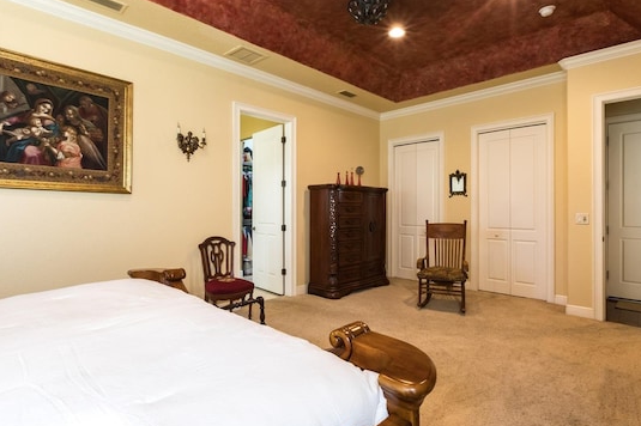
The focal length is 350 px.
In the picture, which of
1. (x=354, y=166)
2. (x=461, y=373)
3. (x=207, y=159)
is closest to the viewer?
(x=461, y=373)

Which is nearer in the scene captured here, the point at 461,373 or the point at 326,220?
the point at 461,373

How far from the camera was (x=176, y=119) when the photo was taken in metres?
3.43

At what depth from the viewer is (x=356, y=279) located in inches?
184

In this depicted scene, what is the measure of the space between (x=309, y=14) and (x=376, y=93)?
1.61 m

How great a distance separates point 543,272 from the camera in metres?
4.29

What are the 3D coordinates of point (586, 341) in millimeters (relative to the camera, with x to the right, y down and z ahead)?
(2252, 1089, 2941)

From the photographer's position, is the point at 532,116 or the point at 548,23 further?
the point at 532,116

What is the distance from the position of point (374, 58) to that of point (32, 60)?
11.9ft

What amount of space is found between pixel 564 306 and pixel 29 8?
5.85 meters

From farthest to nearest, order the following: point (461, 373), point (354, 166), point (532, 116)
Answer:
point (354, 166)
point (532, 116)
point (461, 373)

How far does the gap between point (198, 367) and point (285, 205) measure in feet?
12.2

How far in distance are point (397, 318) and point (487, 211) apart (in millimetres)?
2207

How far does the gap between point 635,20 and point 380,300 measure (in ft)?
12.3

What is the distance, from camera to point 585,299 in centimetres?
363

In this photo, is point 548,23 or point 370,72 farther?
point 370,72

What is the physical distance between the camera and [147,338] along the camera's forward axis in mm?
1092

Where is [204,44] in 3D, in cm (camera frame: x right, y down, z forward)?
(-115, -166, 339)

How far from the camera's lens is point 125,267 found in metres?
3.08

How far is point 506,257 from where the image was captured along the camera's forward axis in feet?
15.1

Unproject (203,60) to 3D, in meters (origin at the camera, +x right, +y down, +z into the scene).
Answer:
(-1.23, -1.60, 3.59)

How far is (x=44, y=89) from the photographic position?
8.75 ft

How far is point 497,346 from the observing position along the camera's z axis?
2.86 metres
